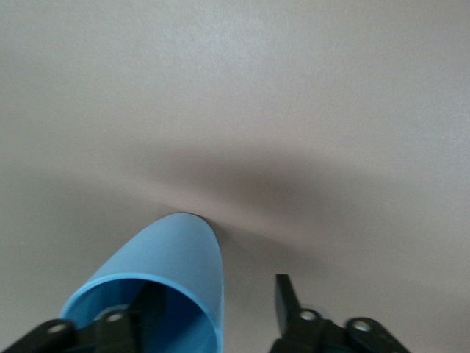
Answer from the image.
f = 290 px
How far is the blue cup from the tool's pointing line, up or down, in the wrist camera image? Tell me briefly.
Moving 2.5 cm up aligns it.

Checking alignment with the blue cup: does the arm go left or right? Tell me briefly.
Left.

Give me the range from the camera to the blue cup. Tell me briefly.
That's 15.0 cm.

